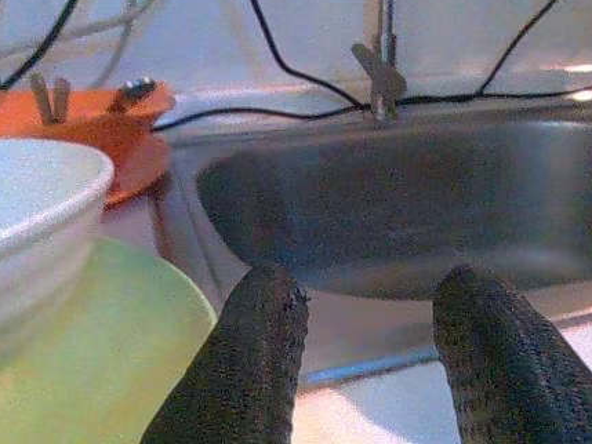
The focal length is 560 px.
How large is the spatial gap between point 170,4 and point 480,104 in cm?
36.9

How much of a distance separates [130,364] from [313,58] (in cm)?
50.7

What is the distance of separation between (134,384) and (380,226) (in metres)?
0.459

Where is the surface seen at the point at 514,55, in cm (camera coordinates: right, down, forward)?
(27.5, -20.9, 70.1)

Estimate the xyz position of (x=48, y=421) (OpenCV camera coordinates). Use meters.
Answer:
(-0.065, 0.053, 0.148)

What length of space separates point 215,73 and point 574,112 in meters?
0.402

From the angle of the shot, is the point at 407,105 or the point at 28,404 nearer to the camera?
the point at 28,404

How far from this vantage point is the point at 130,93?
314mm

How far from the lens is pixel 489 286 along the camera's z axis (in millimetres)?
88

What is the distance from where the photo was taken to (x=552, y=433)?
0.059m

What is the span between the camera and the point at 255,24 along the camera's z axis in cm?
59.0

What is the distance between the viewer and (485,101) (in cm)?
68.3

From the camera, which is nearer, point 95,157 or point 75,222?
point 75,222

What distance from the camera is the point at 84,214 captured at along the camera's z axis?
14.4 centimetres

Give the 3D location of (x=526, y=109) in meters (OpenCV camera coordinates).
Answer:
(0.270, -0.131, 0.648)

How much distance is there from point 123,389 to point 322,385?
0.205 feet

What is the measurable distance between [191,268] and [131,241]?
58 mm

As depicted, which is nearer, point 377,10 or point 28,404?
point 28,404

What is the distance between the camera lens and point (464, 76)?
687 mm

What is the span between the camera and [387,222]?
599 mm

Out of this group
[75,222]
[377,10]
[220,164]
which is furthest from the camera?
[377,10]

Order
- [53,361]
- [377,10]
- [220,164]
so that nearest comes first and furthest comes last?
[53,361], [220,164], [377,10]

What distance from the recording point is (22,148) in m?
0.210
